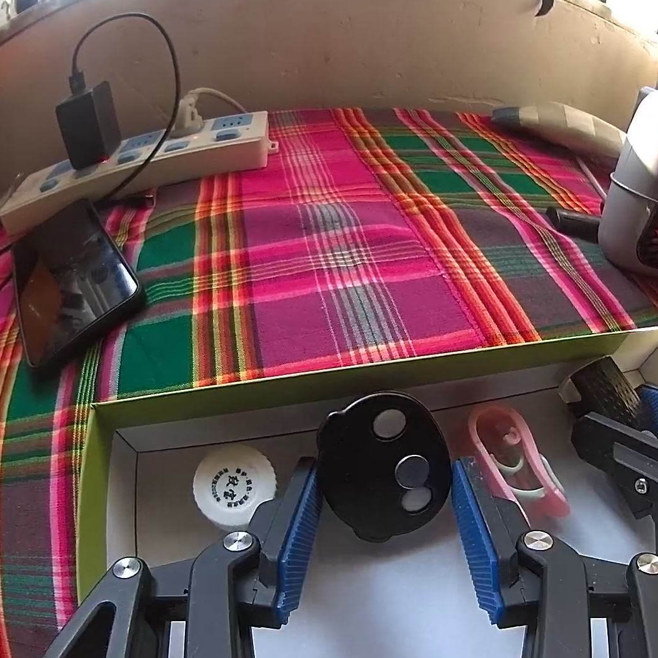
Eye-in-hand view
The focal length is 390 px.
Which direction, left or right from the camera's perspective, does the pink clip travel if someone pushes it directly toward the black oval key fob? left
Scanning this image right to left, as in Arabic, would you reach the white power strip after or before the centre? after
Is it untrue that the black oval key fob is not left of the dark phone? no
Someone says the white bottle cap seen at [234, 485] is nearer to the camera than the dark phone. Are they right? yes
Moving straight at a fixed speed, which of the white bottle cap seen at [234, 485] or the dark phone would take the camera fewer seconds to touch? the white bottle cap
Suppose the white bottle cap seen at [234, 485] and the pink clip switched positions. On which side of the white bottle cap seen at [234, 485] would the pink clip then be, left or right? left
